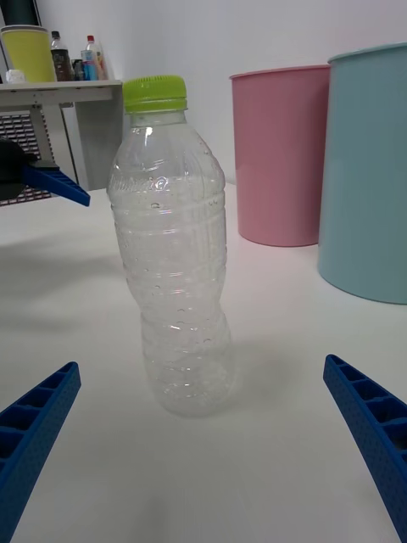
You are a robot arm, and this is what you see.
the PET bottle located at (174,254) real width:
5.9 cm
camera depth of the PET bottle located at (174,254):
17.0 cm
